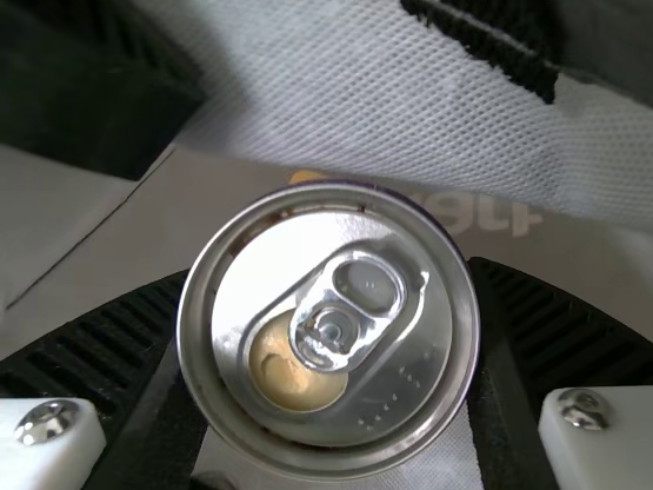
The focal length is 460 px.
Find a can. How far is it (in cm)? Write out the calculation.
Position in the image: (327, 313)
Edges: (180, 360), (475, 301)
Span in pixels = sqrt((475 - 180)^2 + (360 - 301)^2) = 301 px
Real span: about 5.4 cm
Distance from the camera = focal length * real span / span in pixels = 460 * 5.4 / 301 = 8.3 cm
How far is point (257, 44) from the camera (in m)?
0.079
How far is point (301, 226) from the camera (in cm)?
8.6
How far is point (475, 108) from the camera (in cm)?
8.0
